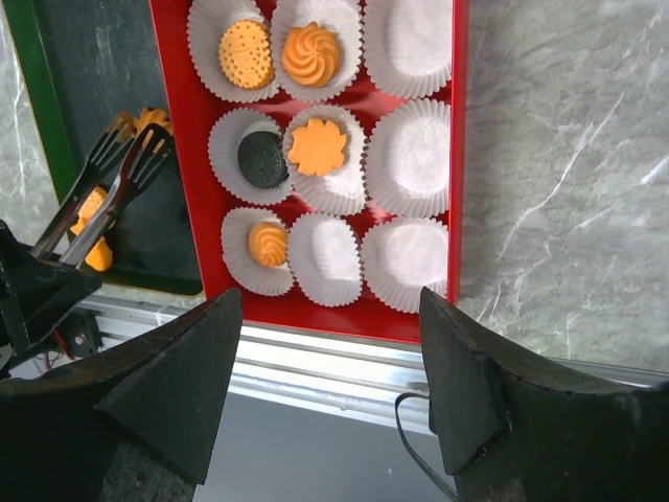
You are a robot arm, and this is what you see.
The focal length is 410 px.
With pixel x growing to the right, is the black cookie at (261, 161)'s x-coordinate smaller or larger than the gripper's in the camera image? smaller
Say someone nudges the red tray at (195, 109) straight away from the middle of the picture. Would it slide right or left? left
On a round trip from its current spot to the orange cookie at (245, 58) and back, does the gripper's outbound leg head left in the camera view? yes
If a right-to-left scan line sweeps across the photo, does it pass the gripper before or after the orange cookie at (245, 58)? before
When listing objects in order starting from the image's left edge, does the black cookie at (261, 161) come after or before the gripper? before
